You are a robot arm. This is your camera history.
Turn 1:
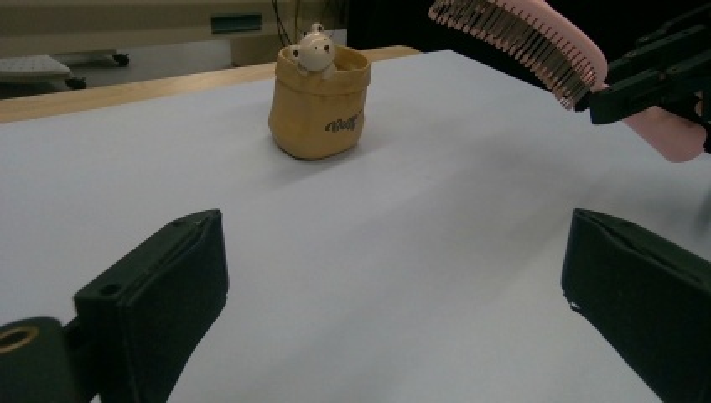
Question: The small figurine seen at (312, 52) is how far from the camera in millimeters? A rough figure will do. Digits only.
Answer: 253

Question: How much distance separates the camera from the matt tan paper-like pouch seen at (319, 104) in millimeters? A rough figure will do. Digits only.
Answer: 284

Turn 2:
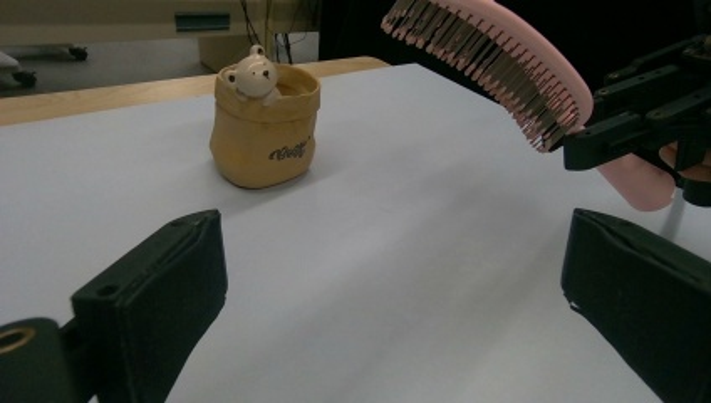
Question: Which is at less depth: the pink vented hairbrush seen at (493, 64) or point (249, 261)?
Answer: pink vented hairbrush seen at (493, 64)

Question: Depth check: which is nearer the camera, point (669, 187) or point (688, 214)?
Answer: point (669, 187)

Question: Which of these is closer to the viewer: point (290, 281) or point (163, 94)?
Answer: point (290, 281)

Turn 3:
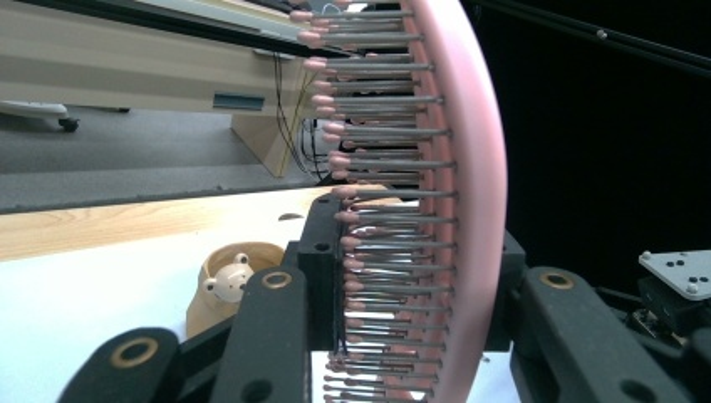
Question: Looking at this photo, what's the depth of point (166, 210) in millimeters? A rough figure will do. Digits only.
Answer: 459

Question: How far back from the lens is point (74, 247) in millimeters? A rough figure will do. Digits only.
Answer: 368

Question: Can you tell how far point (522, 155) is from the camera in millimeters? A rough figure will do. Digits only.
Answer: 1256

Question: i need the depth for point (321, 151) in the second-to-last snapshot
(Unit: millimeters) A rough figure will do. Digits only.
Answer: 356

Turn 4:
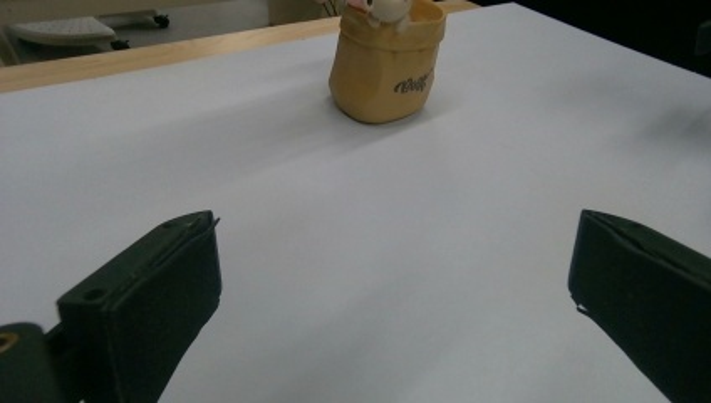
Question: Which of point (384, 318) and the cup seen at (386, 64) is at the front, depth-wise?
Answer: point (384, 318)

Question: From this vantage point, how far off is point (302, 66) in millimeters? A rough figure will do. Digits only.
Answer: 354

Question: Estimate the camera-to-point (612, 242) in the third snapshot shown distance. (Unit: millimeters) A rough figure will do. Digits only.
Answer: 1024

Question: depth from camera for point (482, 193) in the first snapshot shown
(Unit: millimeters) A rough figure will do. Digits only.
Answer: 315

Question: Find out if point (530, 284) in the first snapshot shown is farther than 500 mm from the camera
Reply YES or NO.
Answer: NO.

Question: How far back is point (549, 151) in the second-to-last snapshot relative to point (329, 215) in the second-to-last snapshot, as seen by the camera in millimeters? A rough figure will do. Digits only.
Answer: 1066

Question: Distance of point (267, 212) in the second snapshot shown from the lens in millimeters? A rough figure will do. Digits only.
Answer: 275

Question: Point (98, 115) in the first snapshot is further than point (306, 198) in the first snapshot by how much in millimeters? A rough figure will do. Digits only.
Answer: 51

